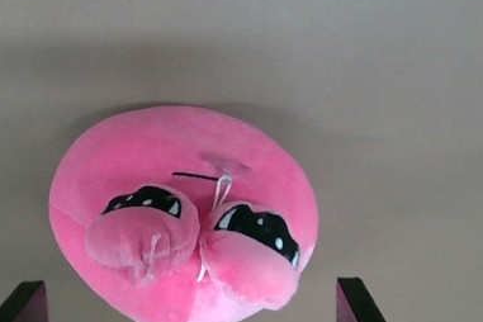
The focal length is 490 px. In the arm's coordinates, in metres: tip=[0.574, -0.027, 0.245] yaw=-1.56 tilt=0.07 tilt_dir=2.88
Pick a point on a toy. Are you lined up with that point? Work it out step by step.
Toy: at (184, 214)
Going straight down, the gripper lands at: (208, 168)
Offset right in the picture: about -0.010 m
Offset up in the picture: about -0.008 m
Picture right, in the arm's axes = (cos(yaw), sin(yaw)) = (cos(-1.56), sin(-1.56)) = (0.011, -1.000)
Picture up, in the arm's axes = (-sin(yaw), cos(yaw)) = (1.000, 0.011)
Move = offset right * picture right + offset up * picture up = -0.010 * (0.011, -1.000) + (-0.008) * (1.000, 0.011) = (-0.008, 0.010) m
Target = tip + move = (0.574, -0.027) + (-0.008, 0.010) = (0.566, -0.017) m
Distance to move = sqrt((-0.008)^2 + 0.010^2) = 0.013 m
Lined up (within 0.02 m)? 0.013 < 0.02, so yes
